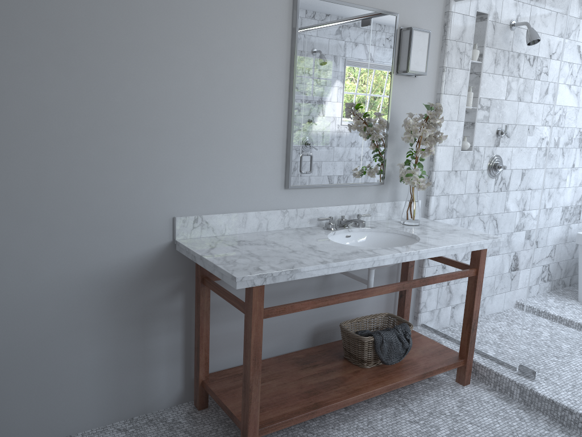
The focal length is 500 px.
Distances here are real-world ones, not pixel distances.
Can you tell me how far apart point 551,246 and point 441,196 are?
4.26 feet

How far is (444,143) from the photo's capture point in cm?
601

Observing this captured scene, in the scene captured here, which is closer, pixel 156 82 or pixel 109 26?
pixel 109 26

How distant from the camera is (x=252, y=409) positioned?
2080 mm

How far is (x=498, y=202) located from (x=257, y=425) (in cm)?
436

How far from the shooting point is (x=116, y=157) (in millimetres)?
2176

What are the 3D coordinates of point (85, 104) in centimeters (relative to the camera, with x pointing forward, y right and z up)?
(207, -84, 47)

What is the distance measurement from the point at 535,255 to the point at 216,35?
4.58m

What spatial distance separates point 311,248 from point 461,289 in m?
3.75

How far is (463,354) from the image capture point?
289 cm

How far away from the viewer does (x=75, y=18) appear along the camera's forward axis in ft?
6.53

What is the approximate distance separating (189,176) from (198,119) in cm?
27

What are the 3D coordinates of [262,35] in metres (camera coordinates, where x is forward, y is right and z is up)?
(2.45, -0.14, 0.89)

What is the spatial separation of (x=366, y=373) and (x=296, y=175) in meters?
1.11

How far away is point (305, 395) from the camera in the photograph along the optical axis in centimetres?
242

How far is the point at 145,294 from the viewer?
237 cm

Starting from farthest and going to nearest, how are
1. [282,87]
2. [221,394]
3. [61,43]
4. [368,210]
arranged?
1. [368,210]
2. [282,87]
3. [221,394]
4. [61,43]

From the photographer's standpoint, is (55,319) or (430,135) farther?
(430,135)

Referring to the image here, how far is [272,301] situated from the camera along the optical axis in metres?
2.78

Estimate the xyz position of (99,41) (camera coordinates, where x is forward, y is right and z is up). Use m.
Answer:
(2.05, -0.78, 0.72)

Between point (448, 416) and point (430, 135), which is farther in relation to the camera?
point (430, 135)

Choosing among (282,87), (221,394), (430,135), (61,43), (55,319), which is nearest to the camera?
(61,43)

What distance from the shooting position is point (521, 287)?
18.1ft
